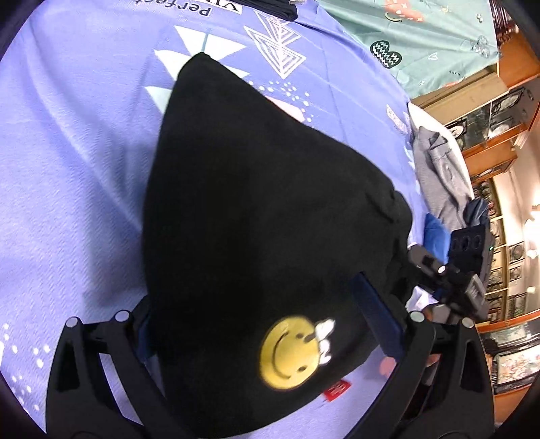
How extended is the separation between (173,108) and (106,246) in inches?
3.73

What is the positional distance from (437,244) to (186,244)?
53.4 centimetres

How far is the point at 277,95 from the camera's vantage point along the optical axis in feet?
0.662

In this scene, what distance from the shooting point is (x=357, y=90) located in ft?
1.098

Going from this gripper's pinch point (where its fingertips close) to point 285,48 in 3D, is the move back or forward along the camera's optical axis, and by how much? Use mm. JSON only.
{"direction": "forward", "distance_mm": 95}

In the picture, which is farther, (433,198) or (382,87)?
(433,198)

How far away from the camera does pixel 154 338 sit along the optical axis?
7.2 cm

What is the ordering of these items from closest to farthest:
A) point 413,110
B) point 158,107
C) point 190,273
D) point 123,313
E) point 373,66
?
point 123,313, point 190,273, point 158,107, point 373,66, point 413,110

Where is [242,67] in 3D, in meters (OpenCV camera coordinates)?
(-0.029, -0.159, 0.181)

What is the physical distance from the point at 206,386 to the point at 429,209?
2.359 ft

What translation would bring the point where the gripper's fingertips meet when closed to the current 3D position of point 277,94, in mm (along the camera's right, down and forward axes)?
(9, -168, 72)

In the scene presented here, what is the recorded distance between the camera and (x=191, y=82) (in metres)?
0.119

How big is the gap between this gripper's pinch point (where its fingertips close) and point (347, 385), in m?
0.150

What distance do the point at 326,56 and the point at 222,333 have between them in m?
0.418

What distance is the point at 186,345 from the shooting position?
8.0 centimetres

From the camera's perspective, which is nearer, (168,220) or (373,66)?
(168,220)

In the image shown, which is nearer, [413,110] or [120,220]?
[120,220]

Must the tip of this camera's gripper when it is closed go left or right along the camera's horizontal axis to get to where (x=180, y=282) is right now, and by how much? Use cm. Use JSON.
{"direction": "left", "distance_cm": 4.2}

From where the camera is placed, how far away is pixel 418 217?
0.427m

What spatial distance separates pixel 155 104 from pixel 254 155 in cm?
8.9

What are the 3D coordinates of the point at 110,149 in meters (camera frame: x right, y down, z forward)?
(-0.100, -0.042, 0.099)

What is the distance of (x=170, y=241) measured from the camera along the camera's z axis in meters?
0.092

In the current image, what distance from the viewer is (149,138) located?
0.116 m

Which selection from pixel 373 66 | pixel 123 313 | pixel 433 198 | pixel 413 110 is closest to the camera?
pixel 123 313

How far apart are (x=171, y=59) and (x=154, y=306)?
0.195 metres

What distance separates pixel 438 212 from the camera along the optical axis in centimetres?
51.2

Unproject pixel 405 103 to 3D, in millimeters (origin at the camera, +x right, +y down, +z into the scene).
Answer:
(506, -415, 566)
